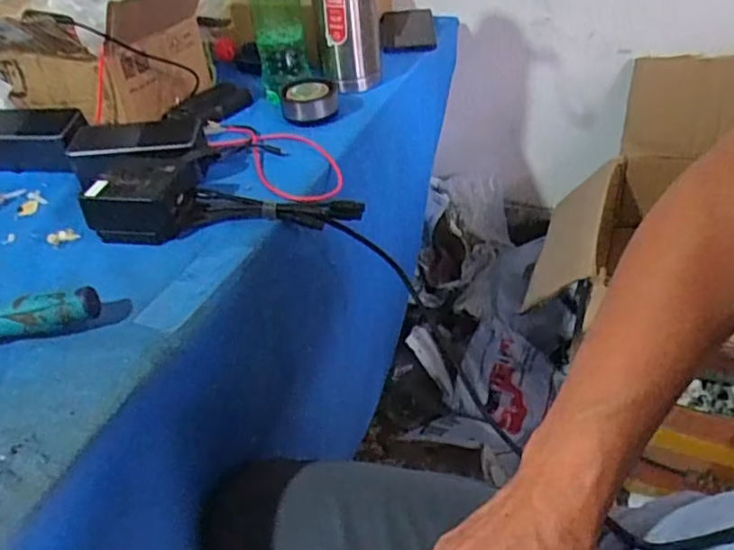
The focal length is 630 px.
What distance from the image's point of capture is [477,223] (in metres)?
1.114

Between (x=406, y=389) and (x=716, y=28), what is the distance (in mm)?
736

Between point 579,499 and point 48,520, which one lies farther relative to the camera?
point 48,520

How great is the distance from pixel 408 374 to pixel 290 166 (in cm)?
57.5

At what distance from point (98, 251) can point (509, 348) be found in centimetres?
72.6

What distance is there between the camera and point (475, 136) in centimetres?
110.0

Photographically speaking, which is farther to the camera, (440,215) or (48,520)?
(440,215)

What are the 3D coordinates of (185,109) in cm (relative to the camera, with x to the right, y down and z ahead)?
(-21.4, -19.5, 74.0)

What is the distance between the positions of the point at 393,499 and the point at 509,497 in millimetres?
135

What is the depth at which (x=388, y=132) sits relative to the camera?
898 millimetres

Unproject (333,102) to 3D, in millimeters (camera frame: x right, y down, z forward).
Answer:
(-40, -203, 739)

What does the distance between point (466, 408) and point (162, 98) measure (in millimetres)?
736

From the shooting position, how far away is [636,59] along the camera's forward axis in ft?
2.986

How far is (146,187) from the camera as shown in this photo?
543 mm

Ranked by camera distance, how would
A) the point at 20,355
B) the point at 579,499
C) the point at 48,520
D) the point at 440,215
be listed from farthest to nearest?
1. the point at 440,215
2. the point at 20,355
3. the point at 48,520
4. the point at 579,499

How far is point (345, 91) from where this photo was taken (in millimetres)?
786

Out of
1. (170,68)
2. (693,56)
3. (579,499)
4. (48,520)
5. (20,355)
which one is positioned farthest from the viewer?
(693,56)

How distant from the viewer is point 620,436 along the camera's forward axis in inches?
12.93

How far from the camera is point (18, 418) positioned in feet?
1.355

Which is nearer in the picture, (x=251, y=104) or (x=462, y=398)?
(x=251, y=104)

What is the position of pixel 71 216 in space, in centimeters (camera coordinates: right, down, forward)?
(-27.8, -5.5, 59.1)

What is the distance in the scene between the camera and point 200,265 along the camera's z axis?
20.91 inches

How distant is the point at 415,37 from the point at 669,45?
15.26 inches
